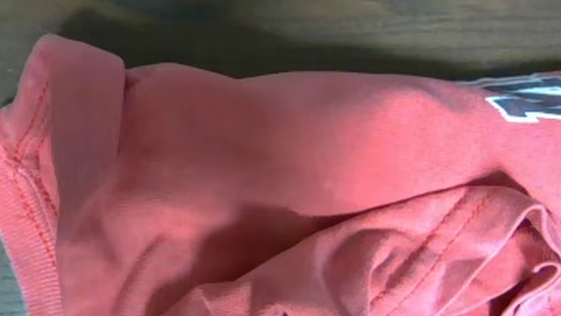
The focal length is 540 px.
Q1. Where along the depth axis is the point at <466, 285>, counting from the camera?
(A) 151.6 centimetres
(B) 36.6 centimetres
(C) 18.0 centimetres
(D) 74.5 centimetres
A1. C

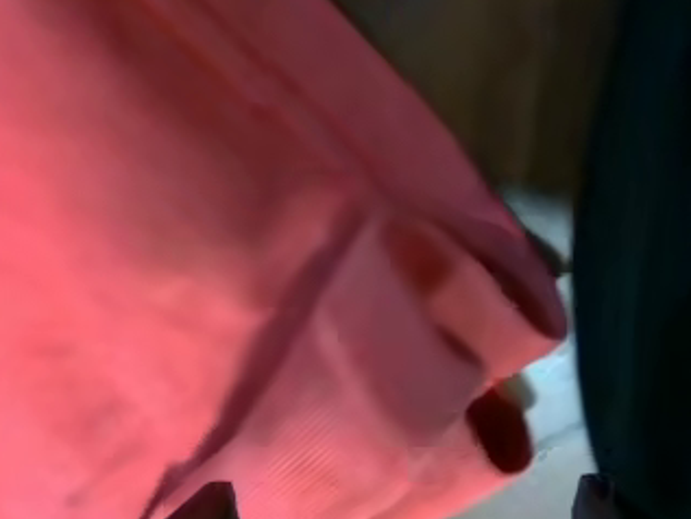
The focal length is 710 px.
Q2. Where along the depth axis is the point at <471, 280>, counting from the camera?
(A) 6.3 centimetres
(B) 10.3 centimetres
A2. B

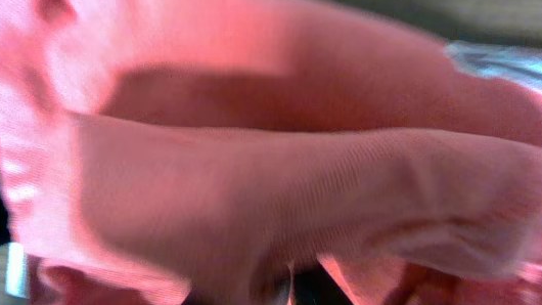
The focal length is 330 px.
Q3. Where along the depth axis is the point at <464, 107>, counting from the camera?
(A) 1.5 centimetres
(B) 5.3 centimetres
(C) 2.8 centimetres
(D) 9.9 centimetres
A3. D

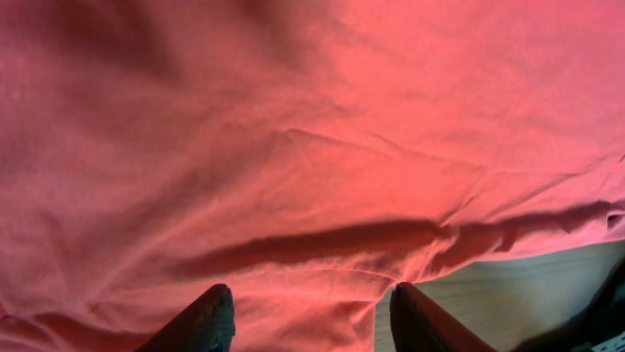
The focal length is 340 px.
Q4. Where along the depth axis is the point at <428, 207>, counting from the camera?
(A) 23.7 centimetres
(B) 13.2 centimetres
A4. A

